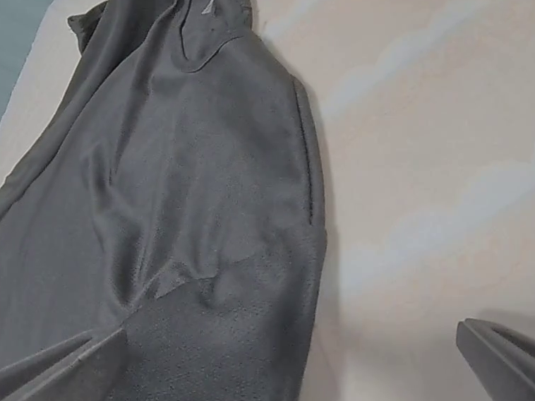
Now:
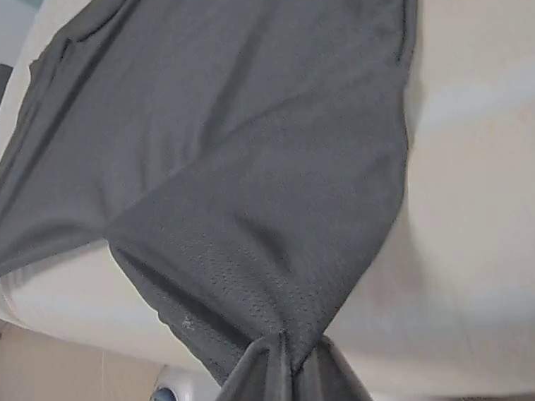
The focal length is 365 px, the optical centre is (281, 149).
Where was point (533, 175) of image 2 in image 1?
[435, 343]
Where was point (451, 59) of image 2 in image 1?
[339, 221]
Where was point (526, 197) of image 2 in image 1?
[430, 368]
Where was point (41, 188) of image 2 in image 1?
[2, 353]
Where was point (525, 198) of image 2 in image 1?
[430, 369]
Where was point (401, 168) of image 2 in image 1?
[302, 350]
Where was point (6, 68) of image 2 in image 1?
out of view
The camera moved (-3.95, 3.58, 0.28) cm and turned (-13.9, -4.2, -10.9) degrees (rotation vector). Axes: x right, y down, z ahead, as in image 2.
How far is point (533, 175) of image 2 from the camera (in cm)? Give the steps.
Match in image 1: (435, 343)
Lens distortion: too large to triangulate
Depth by eye ≈ 11.1 cm
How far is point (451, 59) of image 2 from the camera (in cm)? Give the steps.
Match in image 1: (339, 221)
Lens distortion: too large to triangulate
Depth by eye ≈ 14.2 cm
